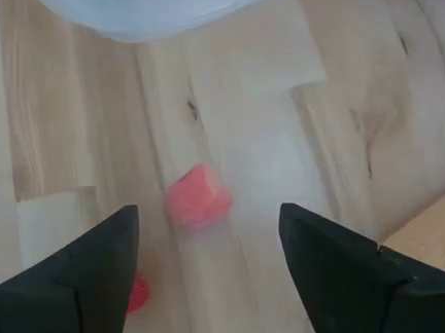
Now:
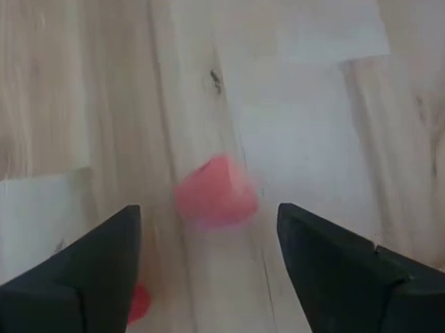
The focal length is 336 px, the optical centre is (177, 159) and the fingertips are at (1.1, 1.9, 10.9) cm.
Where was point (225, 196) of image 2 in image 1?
[205, 197]
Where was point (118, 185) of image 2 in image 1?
[117, 196]
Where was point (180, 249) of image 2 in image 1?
[172, 244]
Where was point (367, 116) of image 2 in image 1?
[314, 129]
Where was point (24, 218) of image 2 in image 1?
[39, 232]
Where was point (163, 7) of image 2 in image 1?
[146, 54]
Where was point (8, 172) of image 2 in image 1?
[24, 194]
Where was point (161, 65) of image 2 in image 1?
[147, 98]
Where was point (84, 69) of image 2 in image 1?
[84, 105]
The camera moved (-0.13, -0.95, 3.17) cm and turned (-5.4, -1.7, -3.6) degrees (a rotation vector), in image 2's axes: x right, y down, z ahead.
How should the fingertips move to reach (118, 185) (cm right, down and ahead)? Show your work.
In image 1: (117, 196)
Lens distortion: small
With the camera's turn undone = (117, 196) rotated by (5.4, 1.7, 3.6) degrees = (126, 161)
Shift in y = 161 - 185 = -24 px
Pixels from centre = 161 - 159 = 2 px
Depth = (focal length * move down - pixels from centre * move ahead) / shift = (336 * (-0.95) - 2 * 3.17) / (-24) = (-319.2 - 6.34) / (-24) = -325.54 / (-24) = 13.6 cm
Right of the camera = (x - centre x) * depth / focal length = (118 - 177) * 13.6 / 336 = -2.4 cm
Down from the camera = (y - centre y) * depth / focal length = (185 - 159) * 13.6 / 336 = 1.1 cm
Offset = (right, down, depth) - fingertips = (-2.4, 1.1, 13.6) - (1.1, 1.9, 10.9) = (-3.5, -0.8, 2.7) cm
Between the fingers? no
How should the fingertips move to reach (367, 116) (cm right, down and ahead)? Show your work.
In image 1: (314, 129)
Lens distortion: small
With the camera's turn undone = (314, 129) rotated by (5.4, 1.7, 3.6) degrees = (330, 105)
Shift in x = 330 - 367 = -37 px
Pixels from centre = 330 - 177 = 153 px
Depth = (focal length * move right - pixels from centre * move ahead) / shift = (336 * (-0.13) - 153 * 3.17) / (-37) = (-43.68 - 485.01) / (-37) = -528.69 / (-37) = 14.3 cm
Right of the camera = (x - centre x) * depth / focal length = (367 - 177) * 14.3 / 336 = 8.1 cm
Down from the camera = (y - centre y) * depth / focal length = (116 - 159) * 14.3 / 336 = -1.8 cm
Offset = (right, down, depth) - fingertips = (8.1, -1.8, 14.3) - (1.1, 1.9, 10.9) = (7.0, -3.7, 3.4) cm
Between the fingers? no
